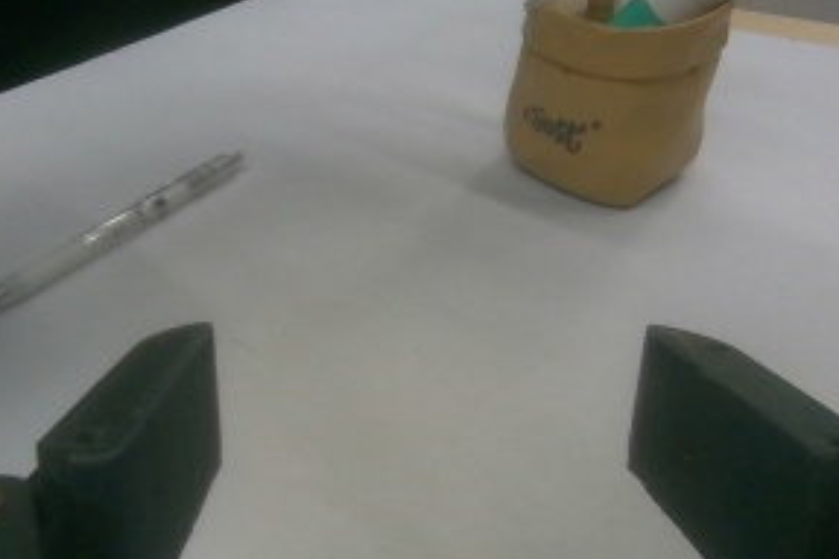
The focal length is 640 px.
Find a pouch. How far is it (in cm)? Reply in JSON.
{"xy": [612, 86], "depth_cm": 24.0}
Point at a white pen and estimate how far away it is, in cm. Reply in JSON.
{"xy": [211, 174], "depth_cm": 32.3}
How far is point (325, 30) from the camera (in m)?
0.47
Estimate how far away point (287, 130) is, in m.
0.36
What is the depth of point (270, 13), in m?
0.51
